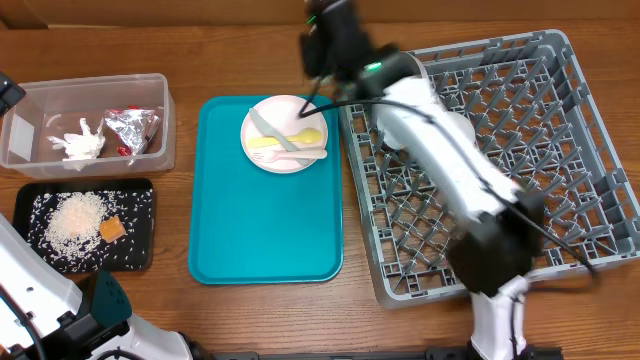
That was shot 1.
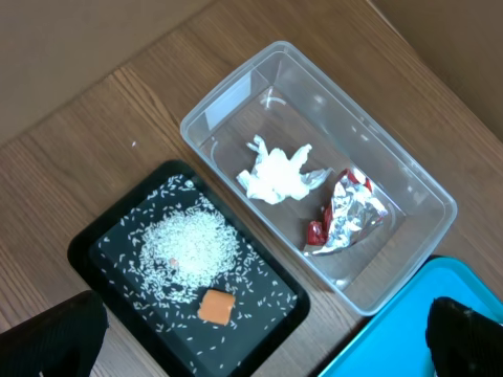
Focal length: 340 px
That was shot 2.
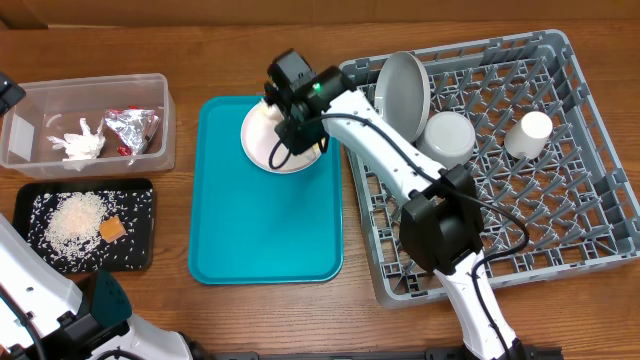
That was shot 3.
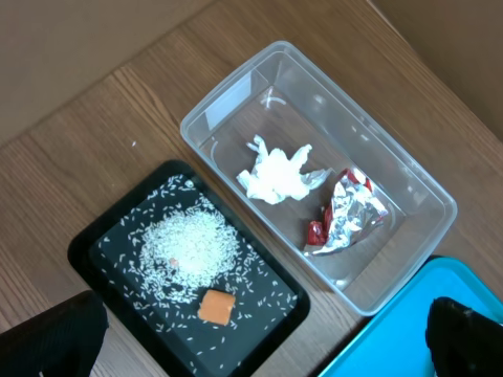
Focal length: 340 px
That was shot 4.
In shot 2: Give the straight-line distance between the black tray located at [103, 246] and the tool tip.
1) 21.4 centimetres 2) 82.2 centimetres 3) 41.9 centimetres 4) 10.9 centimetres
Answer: 3) 41.9 centimetres
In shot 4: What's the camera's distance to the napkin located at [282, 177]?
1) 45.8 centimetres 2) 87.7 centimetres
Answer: 1) 45.8 centimetres
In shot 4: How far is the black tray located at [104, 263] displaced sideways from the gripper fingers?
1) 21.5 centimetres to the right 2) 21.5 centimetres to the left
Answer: 2) 21.5 centimetres to the left
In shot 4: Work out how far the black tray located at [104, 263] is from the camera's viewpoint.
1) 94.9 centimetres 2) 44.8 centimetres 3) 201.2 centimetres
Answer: 2) 44.8 centimetres
